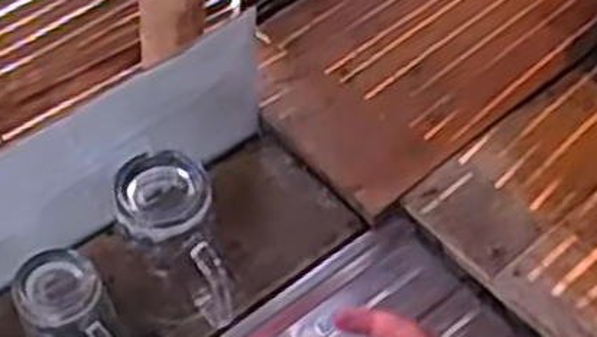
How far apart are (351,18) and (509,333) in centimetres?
33.3

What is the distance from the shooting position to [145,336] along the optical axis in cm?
75.8

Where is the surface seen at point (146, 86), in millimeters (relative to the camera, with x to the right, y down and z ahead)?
(-110, -60, 743)

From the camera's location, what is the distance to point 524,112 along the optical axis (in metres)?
0.86

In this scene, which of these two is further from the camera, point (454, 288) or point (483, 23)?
point (483, 23)

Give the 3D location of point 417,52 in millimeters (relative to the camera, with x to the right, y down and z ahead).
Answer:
(106, -103, 897)

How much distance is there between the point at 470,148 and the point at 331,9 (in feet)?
0.67

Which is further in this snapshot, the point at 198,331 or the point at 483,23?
the point at 483,23

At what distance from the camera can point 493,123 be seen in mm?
848

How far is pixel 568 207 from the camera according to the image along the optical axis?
2.597 ft

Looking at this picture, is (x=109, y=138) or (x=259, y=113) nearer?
(x=109, y=138)

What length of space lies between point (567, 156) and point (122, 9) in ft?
1.26

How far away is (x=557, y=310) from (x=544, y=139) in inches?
6.41

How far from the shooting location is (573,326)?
0.73 m

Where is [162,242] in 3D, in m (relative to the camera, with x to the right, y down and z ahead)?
(-0.090, 0.049, 0.671)

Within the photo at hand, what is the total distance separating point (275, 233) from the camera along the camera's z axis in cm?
81.8

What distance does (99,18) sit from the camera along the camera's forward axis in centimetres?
81.7

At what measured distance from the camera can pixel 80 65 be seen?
0.84 m

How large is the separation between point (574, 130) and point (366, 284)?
0.730 feet

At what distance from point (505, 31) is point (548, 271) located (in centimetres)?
25.5

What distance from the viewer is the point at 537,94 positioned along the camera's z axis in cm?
86.9
